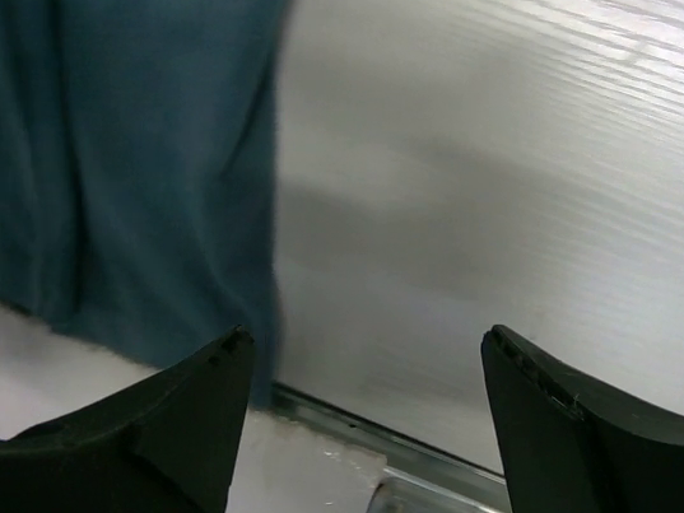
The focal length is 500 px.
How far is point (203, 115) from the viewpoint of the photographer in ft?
0.583

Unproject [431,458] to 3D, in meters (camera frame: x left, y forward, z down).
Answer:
(-0.037, 0.205, 0.084)

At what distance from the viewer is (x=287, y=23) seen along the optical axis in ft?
0.529

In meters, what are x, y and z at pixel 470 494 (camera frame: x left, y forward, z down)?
(-0.053, 0.201, 0.098)

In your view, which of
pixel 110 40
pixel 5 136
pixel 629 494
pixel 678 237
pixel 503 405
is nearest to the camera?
pixel 629 494

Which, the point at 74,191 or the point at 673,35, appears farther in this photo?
the point at 74,191

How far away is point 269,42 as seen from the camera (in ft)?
0.539

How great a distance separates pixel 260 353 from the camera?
0.207m

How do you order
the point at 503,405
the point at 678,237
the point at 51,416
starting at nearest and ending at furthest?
the point at 503,405 < the point at 678,237 < the point at 51,416

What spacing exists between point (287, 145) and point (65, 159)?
0.305ft

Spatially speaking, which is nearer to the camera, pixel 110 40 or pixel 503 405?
pixel 503 405

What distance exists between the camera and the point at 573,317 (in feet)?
0.545

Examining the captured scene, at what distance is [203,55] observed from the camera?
0.170m

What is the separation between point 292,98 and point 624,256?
0.120m

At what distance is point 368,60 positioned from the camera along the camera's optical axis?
0.158 m

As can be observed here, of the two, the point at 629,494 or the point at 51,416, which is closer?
the point at 629,494

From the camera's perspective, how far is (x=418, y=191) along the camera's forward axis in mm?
167

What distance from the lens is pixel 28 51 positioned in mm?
190

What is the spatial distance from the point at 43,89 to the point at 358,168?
4.87 inches

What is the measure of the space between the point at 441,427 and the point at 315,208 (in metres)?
0.100

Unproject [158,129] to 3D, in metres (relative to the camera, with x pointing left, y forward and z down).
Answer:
(0.066, 0.184, -0.046)

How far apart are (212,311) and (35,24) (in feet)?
0.400

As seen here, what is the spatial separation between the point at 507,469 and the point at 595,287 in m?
0.072
